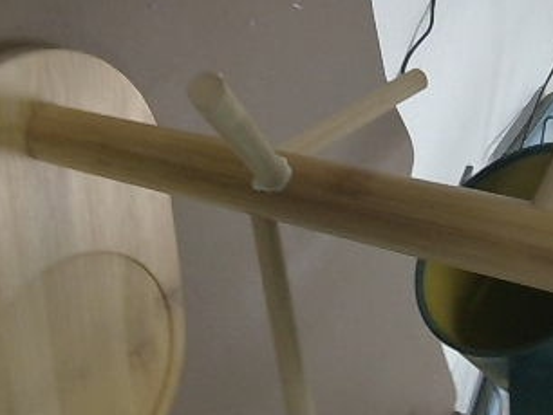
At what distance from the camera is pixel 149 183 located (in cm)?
32.3

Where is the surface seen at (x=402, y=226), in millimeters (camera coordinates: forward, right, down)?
(256, 38, 6)

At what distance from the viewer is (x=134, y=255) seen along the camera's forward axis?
42.1cm

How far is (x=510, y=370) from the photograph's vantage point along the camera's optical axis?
0.273m

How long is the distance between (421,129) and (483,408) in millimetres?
455

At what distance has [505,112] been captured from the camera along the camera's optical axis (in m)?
1.057

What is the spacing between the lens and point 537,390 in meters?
0.263

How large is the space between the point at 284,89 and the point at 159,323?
15.6cm

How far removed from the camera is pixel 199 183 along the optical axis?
0.305 metres

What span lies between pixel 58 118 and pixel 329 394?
344 millimetres

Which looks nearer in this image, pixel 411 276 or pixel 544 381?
pixel 544 381

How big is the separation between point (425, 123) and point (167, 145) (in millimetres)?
609

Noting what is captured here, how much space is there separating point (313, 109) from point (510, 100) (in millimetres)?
608

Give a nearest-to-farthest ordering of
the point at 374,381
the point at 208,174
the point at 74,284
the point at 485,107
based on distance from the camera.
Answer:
the point at 208,174, the point at 74,284, the point at 374,381, the point at 485,107

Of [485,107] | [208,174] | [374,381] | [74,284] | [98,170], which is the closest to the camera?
[208,174]

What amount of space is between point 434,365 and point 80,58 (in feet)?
1.639

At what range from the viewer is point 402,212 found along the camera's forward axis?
0.841ft

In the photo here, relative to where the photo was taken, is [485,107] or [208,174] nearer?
[208,174]

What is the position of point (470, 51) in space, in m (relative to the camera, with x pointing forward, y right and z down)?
(0.945, 0.223, -0.180)

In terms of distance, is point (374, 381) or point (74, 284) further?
point (374, 381)

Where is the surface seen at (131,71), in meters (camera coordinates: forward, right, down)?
(0.401, -0.068, -0.064)

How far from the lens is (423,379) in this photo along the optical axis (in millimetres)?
747

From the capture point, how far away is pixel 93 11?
14.81 inches
